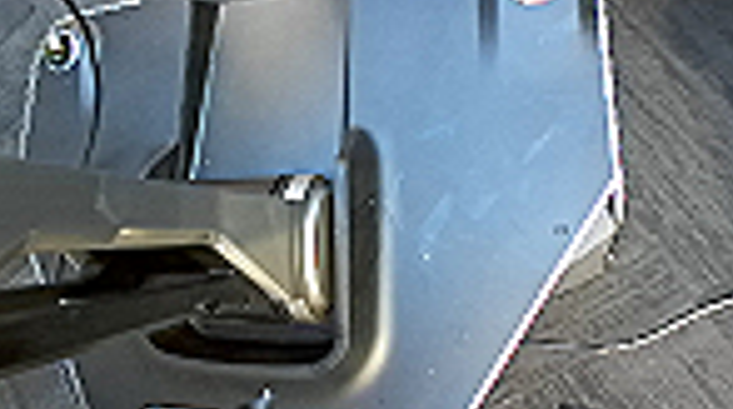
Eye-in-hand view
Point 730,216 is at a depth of 584 mm.
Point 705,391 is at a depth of 587 mm.
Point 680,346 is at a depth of 595 mm.
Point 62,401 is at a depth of 749 mm.
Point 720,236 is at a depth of 584 mm.
